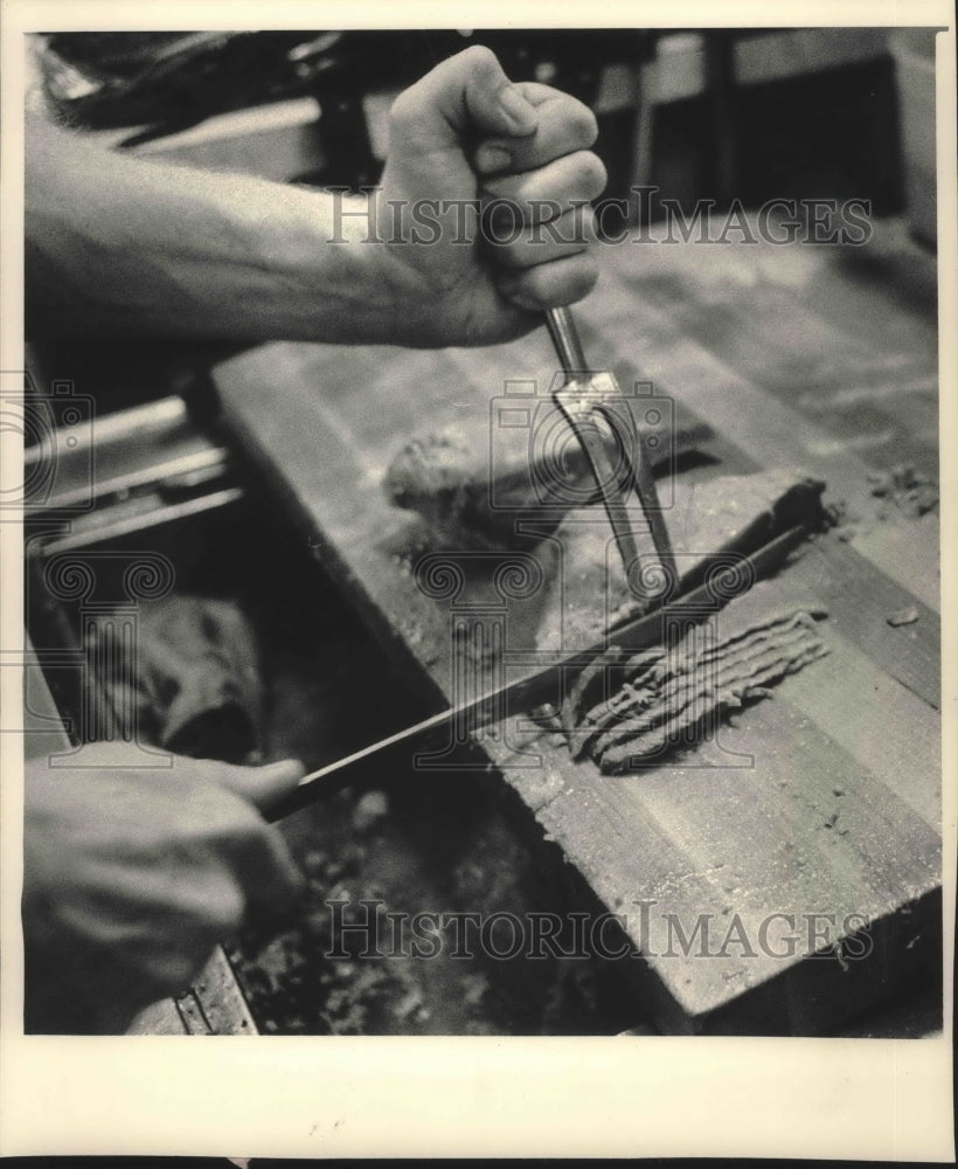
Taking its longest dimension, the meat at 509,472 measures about 0.230 m.
